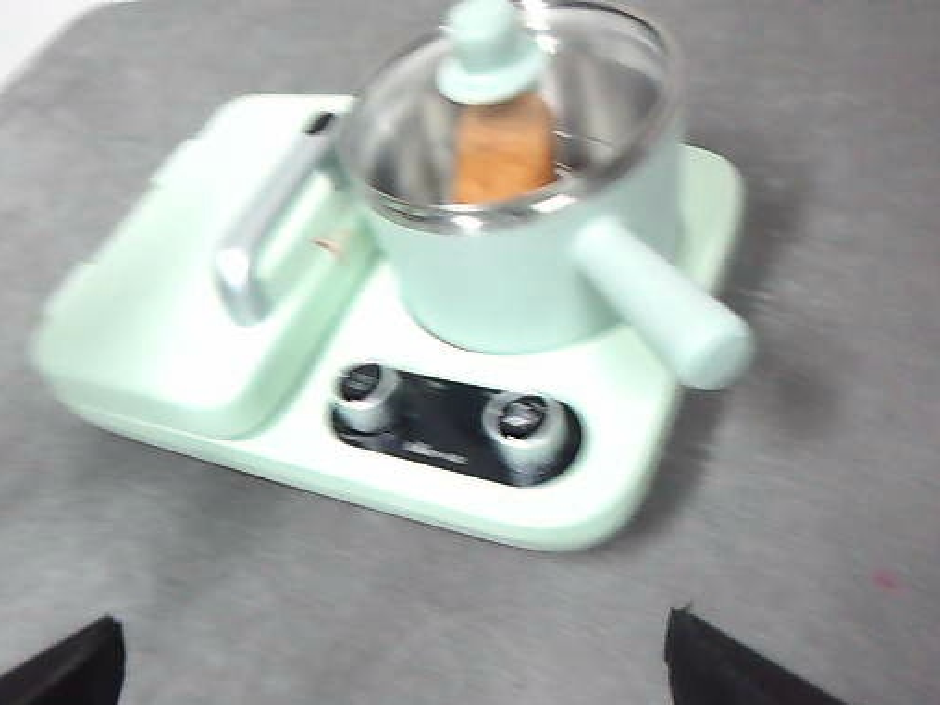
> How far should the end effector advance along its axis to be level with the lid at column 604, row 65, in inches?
approximately 13.3 in
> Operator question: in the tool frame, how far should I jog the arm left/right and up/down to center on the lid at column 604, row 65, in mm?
101 mm to the right, 95 mm up
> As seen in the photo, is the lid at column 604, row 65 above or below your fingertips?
above
